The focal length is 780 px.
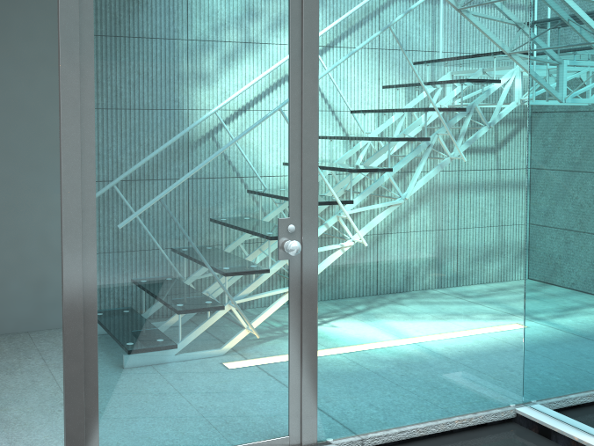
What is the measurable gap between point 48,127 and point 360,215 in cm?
215

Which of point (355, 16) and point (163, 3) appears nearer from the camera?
point (163, 3)

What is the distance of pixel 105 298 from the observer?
2401mm

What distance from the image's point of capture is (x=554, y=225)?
2998 millimetres

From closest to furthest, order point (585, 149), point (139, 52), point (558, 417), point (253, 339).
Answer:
point (139, 52) → point (253, 339) → point (585, 149) → point (558, 417)

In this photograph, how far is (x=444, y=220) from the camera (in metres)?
2.95

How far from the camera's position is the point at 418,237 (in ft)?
9.53

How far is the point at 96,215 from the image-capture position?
2.36 meters

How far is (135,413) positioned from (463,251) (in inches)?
53.2

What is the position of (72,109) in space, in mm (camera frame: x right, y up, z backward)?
(-669, 337, -2278)

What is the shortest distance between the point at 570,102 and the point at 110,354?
6.09 ft

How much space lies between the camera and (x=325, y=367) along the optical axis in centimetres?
278

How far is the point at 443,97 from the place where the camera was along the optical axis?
114 inches

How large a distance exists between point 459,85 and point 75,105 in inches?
56.3

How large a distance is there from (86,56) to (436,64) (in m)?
1.28

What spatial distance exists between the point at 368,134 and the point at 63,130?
3.50ft

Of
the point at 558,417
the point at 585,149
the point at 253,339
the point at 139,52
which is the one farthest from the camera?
the point at 558,417

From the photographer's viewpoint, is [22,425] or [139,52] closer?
[139,52]

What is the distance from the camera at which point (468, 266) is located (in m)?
3.03

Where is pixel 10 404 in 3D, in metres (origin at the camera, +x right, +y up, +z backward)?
(-1.16, -0.73, -3.15)

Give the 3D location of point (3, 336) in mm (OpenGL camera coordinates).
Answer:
(-1565, -603, -4134)

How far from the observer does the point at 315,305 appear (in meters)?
2.73
